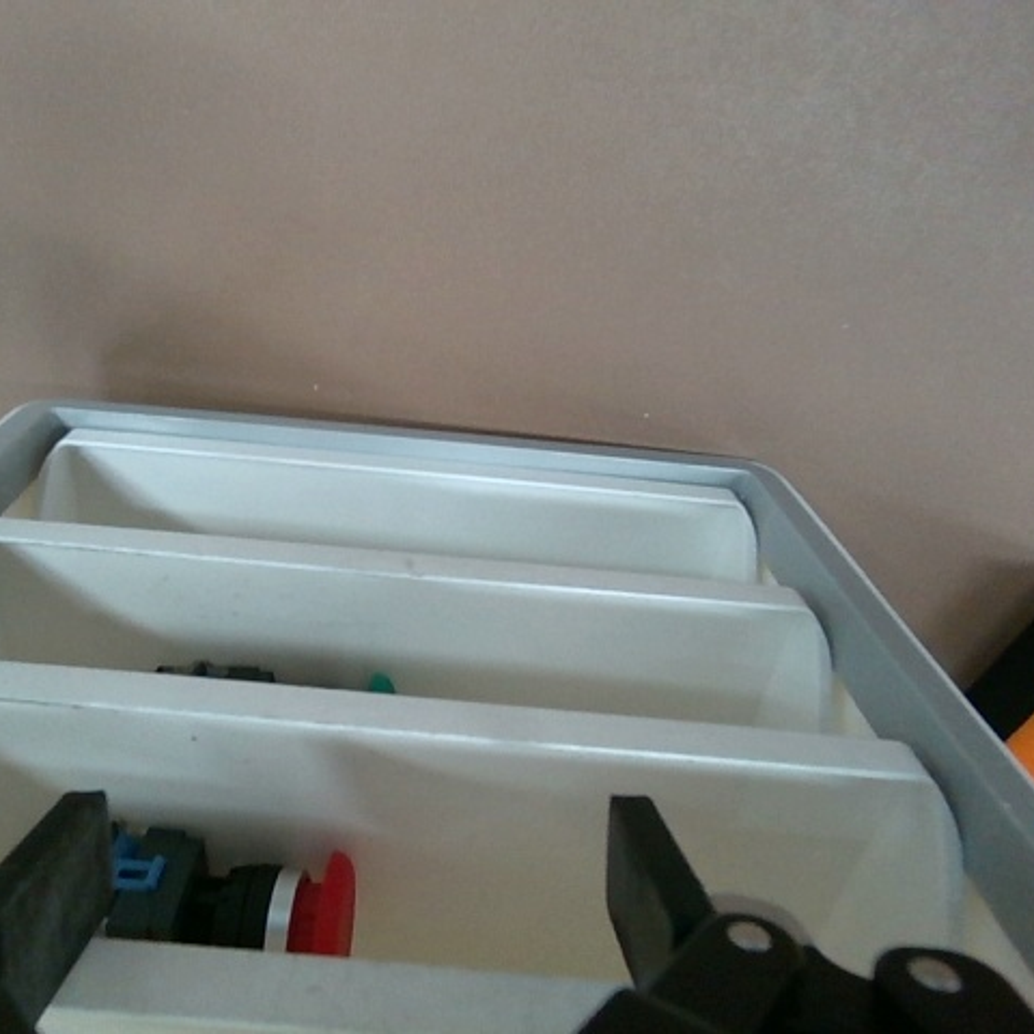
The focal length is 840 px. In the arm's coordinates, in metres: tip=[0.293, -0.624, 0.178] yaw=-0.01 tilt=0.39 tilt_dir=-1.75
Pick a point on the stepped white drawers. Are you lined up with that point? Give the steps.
Stepped white drawers: at (365, 755)
Where the gripper would land: (361, 841)
Error right in the picture ≈ -0.003 m
Error up in the picture ≈ -0.001 m
Picture right, in the arm's axes = (cos(yaw), sin(yaw)) = (cos(-0.01), sin(-0.01)) = (1.000, -0.010)
Picture up, in the arm's axes = (-sin(yaw), cos(yaw)) = (0.010, 1.000)
Move = error right * picture right + error up * picture up = -0.003 * (1.000, -0.010) + (-0.001) * (0.010, 1.000) = (-0.003, -0.001) m
Goal = tip + move = (0.293, -0.624) + (-0.003, -0.001) = (0.290, -0.625) m
Distance to move = sqrt((-0.003)^2 + (-0.001)^2) = 0.003 m
Lined up (within 0.02 m)? 0.003 < 0.02, so yes
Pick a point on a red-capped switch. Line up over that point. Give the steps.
Red-capped switch: at (257, 901)
Where the gripper would land: (361, 841)
Error right in the picture ≈ -0.029 m
Error up in the picture ≈ -0.038 m
Picture right, in the arm's axes = (cos(yaw), sin(yaw)) = (cos(-0.01), sin(-0.01)) = (1.000, -0.010)
Picture up, in the arm's axes = (-sin(yaw), cos(yaw)) = (0.010, 1.000)
Move = error right * picture right + error up * picture up = -0.029 * (1.000, -0.010) + (-0.038) * (0.010, 1.000) = (-0.029, -0.038) m
Goal = tip + move = (0.293, -0.624) + (-0.029, -0.038) = (0.264, -0.662) m
Distance to move = sqrt((-0.029)^2 + (-0.038)^2) = 0.048 m
Already lined up (within 0.02 m)? 0.048 >= 0.02, so no
